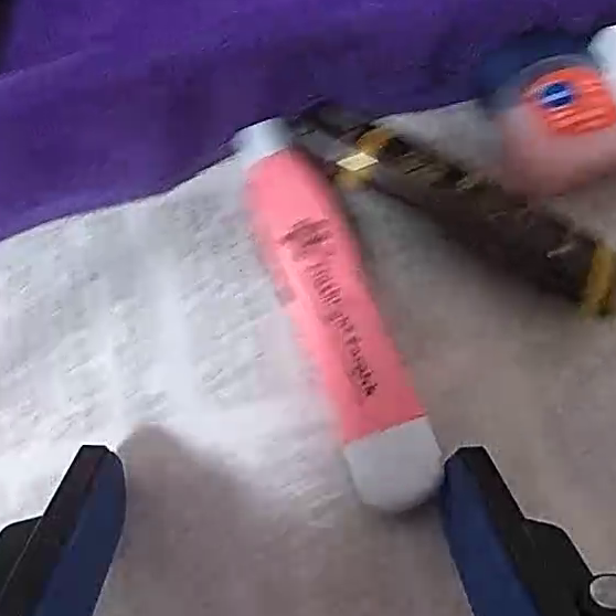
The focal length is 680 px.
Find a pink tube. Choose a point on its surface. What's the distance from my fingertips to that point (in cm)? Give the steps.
Where the fingertips would meet: pixel (278, 465), depth ≈ 13.1 cm
Pink tube: pixel (299, 231), depth ≈ 13.5 cm
Ahead = object depth - fingertip depth = 13.5 - 13.1 = 0.4 cm
Right of the fingertips ≈ 0.4 cm
Down from the fingertips ≈ -4.6 cm
Distance = √(ahead² + right² + down²) = √(0.4² + 0.4² + (-4.6)²) = 4.6 cm
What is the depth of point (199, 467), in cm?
12.6
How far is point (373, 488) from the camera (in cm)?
11.5
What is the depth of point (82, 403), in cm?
13.3
